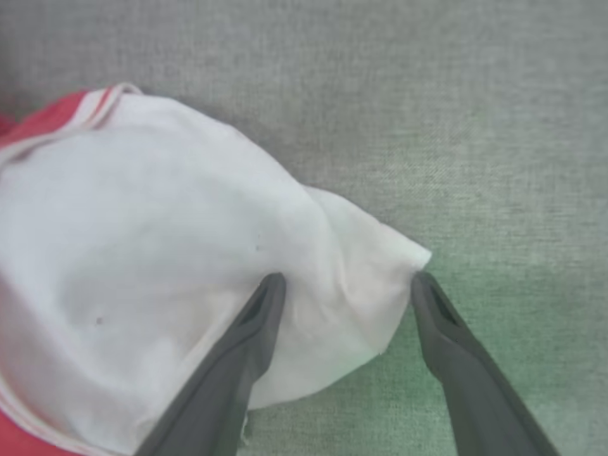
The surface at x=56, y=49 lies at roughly 121 mm from the camera.
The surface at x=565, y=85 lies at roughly 91 mm from the camera.
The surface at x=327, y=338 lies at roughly 102 mm from the camera.
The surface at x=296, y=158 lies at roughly 106 mm from the camera.
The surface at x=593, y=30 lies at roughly 90 mm from the camera.
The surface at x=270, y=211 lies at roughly 98 mm from the camera.
